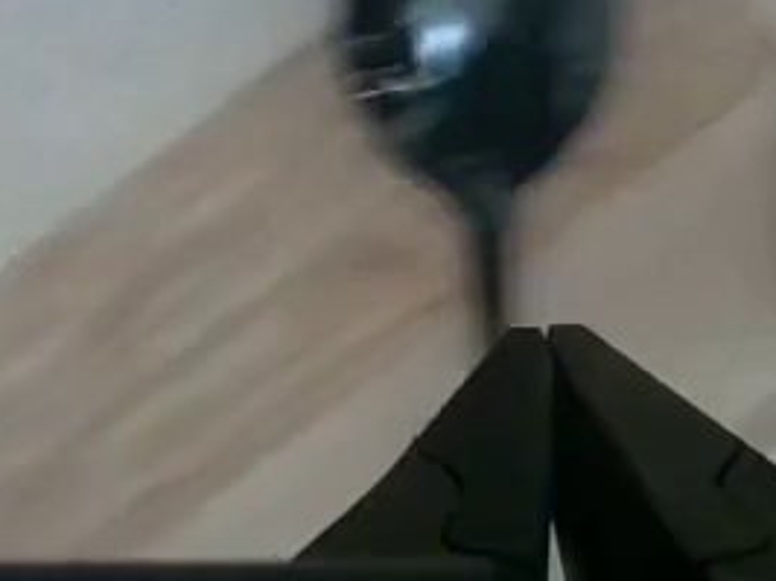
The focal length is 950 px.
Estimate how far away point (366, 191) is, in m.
0.141
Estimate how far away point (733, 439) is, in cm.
7.6
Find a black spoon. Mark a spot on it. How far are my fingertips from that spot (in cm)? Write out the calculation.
Where the fingertips would meet: at (557, 371), depth ~ 11.0 cm
Black spoon: at (474, 36), depth ~ 12.1 cm
Ahead = object depth - fingertip depth = 12.1 - 11.0 = 1.1 cm
Right of the fingertips ~ -1.0 cm
Down from the fingertips ~ -4.1 cm
Distance = sqrt(ahead**2 + right**2 + down**2) = sqrt(1.1**2 + (-1.0)**2 + (-4.1)**2) = 4.4 cm
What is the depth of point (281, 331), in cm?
14.3
